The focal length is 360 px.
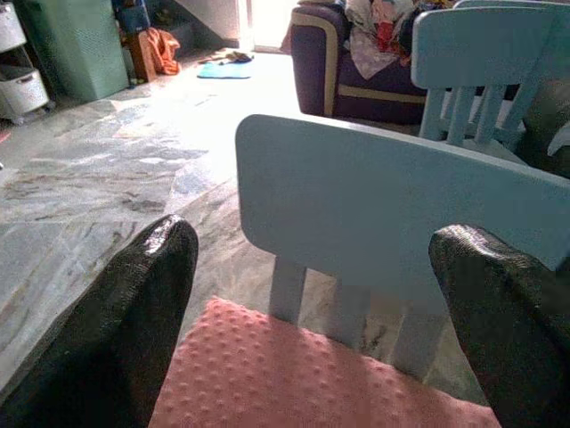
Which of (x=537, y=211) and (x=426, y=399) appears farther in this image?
(x=426, y=399)

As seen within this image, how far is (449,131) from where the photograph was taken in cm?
106.8

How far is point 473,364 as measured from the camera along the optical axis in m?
0.085

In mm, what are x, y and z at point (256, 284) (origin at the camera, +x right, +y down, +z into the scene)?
(-81, 205, 1046)

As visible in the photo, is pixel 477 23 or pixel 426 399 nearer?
pixel 426 399

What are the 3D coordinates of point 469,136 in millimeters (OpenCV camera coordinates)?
(608, -254, 1184)

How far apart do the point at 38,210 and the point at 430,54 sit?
1393 millimetres

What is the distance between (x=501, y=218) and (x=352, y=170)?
15.3cm

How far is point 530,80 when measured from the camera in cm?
102.5

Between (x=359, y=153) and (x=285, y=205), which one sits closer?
(x=359, y=153)

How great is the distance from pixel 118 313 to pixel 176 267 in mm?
24

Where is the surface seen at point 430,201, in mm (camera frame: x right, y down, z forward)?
(150, -12, 372)

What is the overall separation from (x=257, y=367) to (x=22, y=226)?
1.197 metres

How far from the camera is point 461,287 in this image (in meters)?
0.088

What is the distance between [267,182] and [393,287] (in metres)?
0.199

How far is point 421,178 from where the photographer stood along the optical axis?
1.207 ft

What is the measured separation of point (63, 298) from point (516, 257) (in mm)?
1181

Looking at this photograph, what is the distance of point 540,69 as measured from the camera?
3.274 feet

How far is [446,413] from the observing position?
0.422 m

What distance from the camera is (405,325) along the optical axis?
1.497 feet

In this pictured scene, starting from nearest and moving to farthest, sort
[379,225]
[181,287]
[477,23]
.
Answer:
[181,287] < [379,225] < [477,23]

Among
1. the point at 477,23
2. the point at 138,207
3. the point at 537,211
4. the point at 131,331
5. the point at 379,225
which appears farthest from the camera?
the point at 138,207

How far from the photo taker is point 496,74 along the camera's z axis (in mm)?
972
